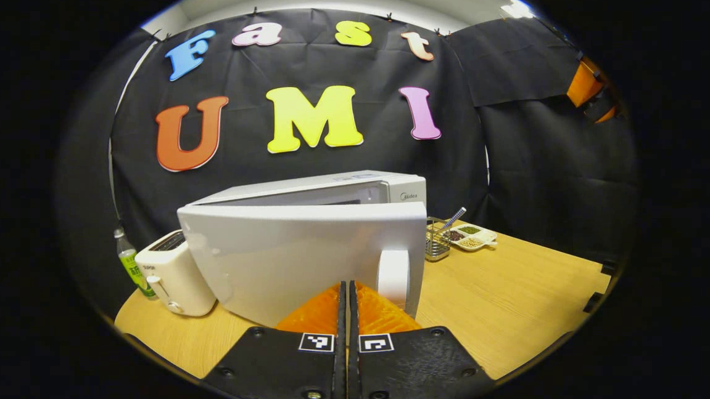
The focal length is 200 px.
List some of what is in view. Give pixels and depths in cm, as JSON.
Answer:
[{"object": "door", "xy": [306, 261], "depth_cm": 16.1}]

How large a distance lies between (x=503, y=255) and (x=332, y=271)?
0.471 meters

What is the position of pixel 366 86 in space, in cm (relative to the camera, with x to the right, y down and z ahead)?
(5.0, -53.5, 69.6)

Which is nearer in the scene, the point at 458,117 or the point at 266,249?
the point at 266,249

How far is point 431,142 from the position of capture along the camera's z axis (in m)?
0.791

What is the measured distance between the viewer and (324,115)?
0.660 metres

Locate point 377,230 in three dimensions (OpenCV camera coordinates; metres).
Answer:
(0.017, 0.026, 0.143)

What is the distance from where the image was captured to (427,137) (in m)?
0.779

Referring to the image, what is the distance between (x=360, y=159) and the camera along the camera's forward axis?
72.2cm

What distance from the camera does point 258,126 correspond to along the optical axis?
1.904ft

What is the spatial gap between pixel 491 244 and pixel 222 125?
3.064ft

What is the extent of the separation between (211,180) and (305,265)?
581mm

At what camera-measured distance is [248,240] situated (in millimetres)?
165

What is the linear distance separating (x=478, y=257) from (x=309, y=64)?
956mm

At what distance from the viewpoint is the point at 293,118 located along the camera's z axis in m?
0.622

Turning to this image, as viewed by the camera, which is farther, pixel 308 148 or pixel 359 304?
pixel 308 148

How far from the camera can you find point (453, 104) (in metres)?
0.800

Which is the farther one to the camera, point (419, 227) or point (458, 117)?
point (458, 117)
